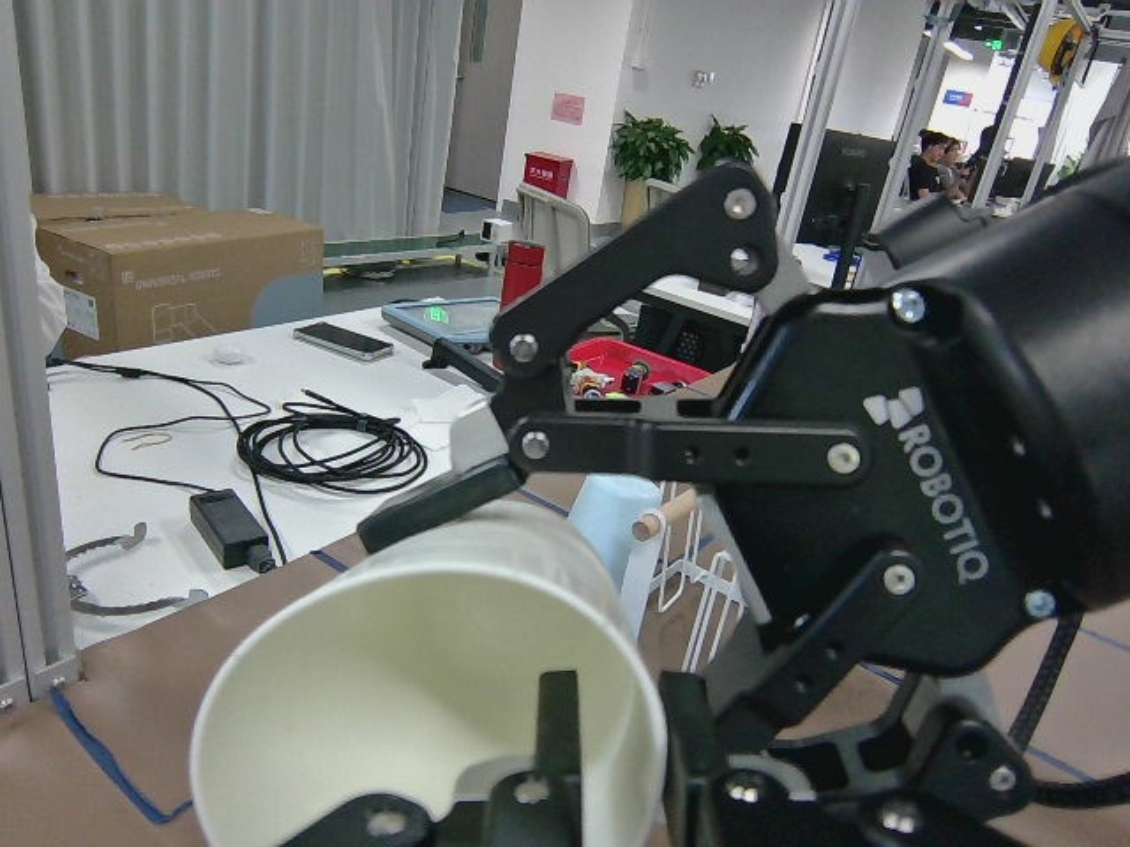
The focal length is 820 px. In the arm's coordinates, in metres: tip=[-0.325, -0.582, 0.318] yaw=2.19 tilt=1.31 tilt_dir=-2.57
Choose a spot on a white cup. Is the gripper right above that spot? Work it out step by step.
White cup: at (394, 680)
Spot straight below the gripper: (631, 726)
Error right in the image: about -0.052 m
Error up in the image: about 0.038 m
Image right, in the arm's axes = (cos(yaw), sin(yaw)) = (cos(2.19), sin(2.19)) = (-0.580, 0.814)
Image up, in the arm's axes = (-sin(yaw), cos(yaw)) = (-0.814, -0.580)
Move = error right * image right + error up * image up = -0.052 * (-0.580, 0.814) + 0.038 * (-0.814, -0.580) = (-0.001, -0.064) m
New position = tip + move = (-0.325, -0.582) + (-0.001, -0.064) = (-0.326, -0.646) m
Length of the move = sqrt((-0.001)^2 + (-0.064)^2) = 0.064 m
Lined up (within 0.02 m)? 0.064 >= 0.02, so no
